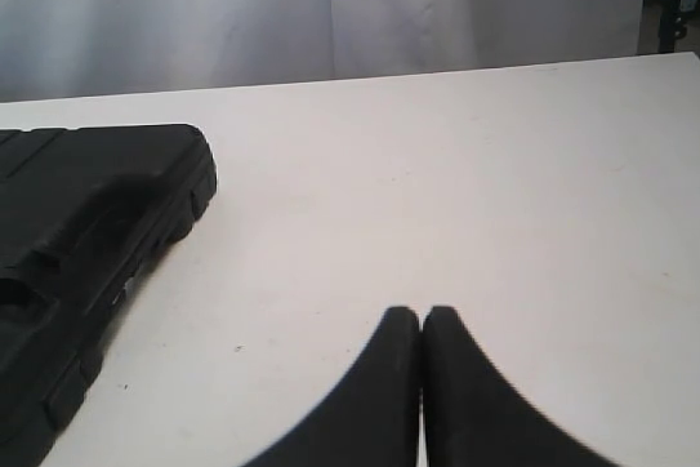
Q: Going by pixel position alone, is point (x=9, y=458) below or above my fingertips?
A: below
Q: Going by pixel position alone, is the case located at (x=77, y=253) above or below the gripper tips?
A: above
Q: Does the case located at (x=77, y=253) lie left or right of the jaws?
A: left
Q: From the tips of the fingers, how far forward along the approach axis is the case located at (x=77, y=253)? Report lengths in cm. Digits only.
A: 24.9
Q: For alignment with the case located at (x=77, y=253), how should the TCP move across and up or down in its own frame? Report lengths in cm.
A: left 19.6; down 8.1
